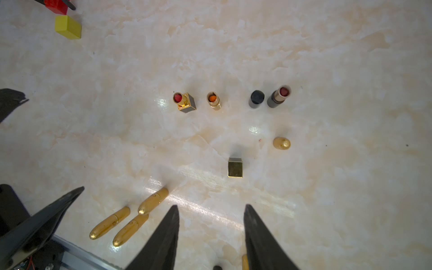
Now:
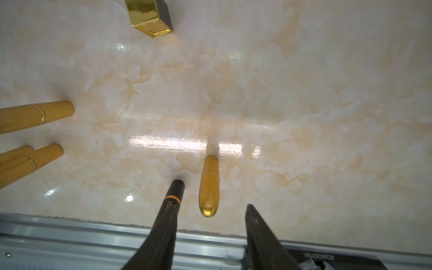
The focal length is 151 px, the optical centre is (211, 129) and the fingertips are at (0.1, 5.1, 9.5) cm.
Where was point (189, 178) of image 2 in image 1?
[228, 267]
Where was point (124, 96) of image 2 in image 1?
[201, 196]
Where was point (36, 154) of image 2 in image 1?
[139, 219]
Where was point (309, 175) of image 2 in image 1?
out of view
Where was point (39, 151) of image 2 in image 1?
[140, 217]
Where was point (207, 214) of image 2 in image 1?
out of view
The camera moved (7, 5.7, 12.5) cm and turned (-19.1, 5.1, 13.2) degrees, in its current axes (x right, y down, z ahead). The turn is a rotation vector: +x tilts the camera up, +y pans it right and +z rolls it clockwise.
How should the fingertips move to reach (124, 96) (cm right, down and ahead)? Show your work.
Match in image 1: (201, 196)
Lens distortion: small
With the camera's turn undone = (201, 196) rotated by (19.1, -5.1, -13.2) degrees = (198, 144)
Disparity in x = 198 - 124 = 74 px
Pixels from centre = 198 - 211 = -13 px
Depth = (focal length * move right - pixels from centre * move ahead) / disparity = (151 * 7 - (-13) * 12.5) / 74 = (1057 - (-162.5)) / 74 = 1219.5 / 74 = 16.5 cm
Right of the camera ≈ -9.5 cm
Down from the camera ≈ -3.4 cm
Offset = (right, down, depth) - fingertips = (-9.5, -3.4, 16.5) - (0.1, 5.1, 9.5) = (-9.6, -8.5, 7.0) cm
Between the fingers? no
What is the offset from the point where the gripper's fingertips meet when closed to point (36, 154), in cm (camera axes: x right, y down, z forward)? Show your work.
Match in image 1: (139, 219)
Lens distortion: small
With the camera's turn undone = (139, 219) rotated by (19.1, -5.1, -13.2) degrees = (149, 176)
Disparity in x = 149 - 36 = 113 px
Pixels from centre = 149 - 211 = -62 px
Depth = (focal length * move right - pixels from centre * move ahead) / disparity = (151 * 7 - (-62) * 12.5) / 113 = (1057 - (-775)) / 113 = 1832 / 113 = 16.2 cm
Right of the camera ≈ -18.8 cm
Down from the camera ≈ 2.5 cm
Offset = (right, down, depth) - fingertips = (-18.8, 2.5, 16.2) - (0.1, 5.1, 9.5) = (-18.9, -2.6, 6.7) cm
Between the fingers? no
